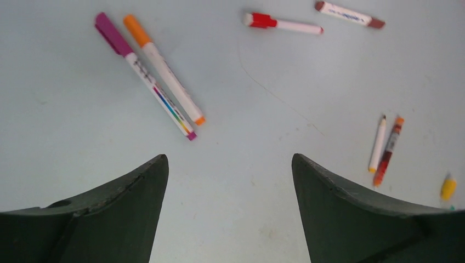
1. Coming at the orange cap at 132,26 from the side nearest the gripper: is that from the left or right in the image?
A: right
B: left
A
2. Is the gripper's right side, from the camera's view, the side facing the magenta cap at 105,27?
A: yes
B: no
B
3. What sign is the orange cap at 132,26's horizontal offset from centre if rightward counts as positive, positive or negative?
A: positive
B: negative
B
